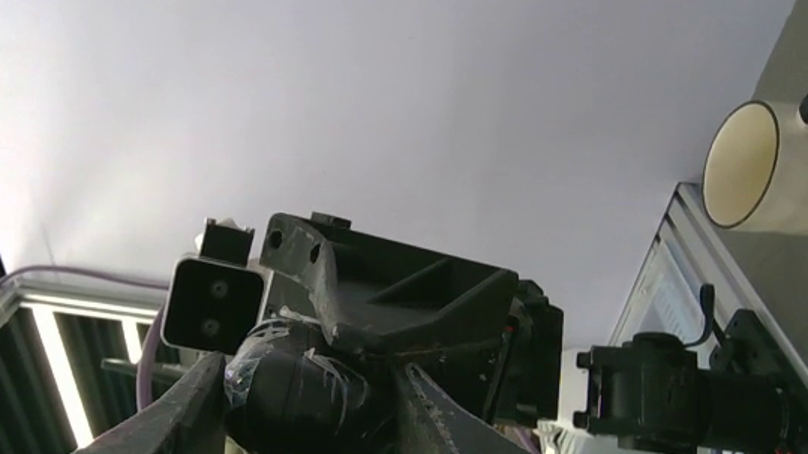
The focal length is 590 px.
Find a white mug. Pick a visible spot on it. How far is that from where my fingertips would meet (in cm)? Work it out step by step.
Where the fingertips would meet: at (313, 363), depth ≈ 14.9 cm
White mug: at (756, 165), depth ≈ 40.7 cm
Forward = object depth − fingertip depth = 40.7 − 14.9 = 25.8 cm
Right of the fingertips ≈ 30.4 cm
Down from the fingertips ≈ -10.3 cm
Straight-line distance = √(forward² + right² + down²) = √(25.8² + 30.4² + (-10.3)²) = 41.2 cm
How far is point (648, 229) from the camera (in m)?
0.71
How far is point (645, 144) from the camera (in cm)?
64.8
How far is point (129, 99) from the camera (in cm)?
70.4
